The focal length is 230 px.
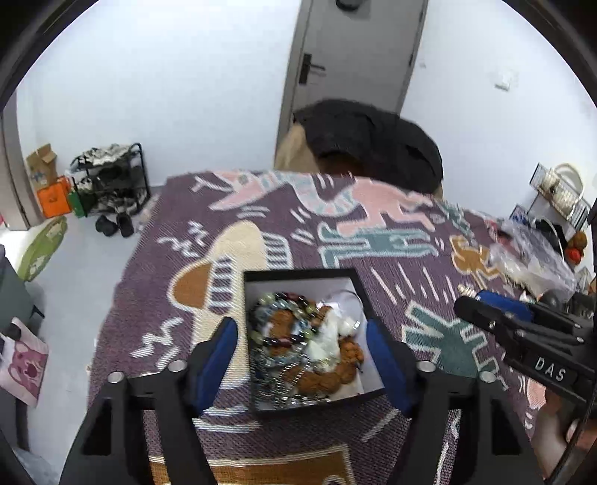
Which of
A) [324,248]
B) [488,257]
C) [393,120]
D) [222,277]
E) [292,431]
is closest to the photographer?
[292,431]

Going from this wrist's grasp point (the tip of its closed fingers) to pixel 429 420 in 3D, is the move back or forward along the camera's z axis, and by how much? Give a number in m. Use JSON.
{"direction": "back", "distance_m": 0.083}

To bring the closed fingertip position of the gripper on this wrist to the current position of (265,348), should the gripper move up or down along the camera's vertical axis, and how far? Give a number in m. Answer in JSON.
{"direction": "down", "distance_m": 0.037}

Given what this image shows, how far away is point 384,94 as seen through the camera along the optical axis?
4.226 feet

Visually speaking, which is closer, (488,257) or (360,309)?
(360,309)

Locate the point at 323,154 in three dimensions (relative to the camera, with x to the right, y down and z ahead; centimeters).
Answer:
(5.7, -26.5, 53.5)

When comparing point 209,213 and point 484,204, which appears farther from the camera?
point 484,204

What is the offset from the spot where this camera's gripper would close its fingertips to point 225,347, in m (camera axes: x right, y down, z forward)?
(-0.033, 0.004, -0.037)

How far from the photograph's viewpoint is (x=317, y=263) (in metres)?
0.292

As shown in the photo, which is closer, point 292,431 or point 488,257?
point 292,431

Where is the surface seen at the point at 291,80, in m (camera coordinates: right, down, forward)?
(-0.061, -1.168, 1.159)

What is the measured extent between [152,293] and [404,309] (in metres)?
0.296

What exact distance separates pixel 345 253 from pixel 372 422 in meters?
0.217

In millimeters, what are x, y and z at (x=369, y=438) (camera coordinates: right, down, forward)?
(60, 158, 150)

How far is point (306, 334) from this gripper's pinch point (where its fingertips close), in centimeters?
6.1

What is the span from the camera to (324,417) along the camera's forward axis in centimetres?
16.3

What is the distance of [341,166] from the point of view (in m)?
0.578

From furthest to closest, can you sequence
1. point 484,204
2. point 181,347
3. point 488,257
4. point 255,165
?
point 255,165 > point 484,204 > point 488,257 > point 181,347

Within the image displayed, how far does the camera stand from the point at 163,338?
0.185 meters

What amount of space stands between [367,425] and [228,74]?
1.685 metres

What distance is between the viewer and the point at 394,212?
0.426 m

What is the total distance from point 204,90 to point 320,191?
1.367 metres

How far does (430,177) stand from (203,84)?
4.710ft

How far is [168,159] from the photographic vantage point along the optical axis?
1388 millimetres

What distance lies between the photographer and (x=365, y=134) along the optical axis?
54.8 centimetres

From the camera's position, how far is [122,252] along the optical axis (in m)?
1.132

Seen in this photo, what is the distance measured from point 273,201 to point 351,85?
4.762 feet
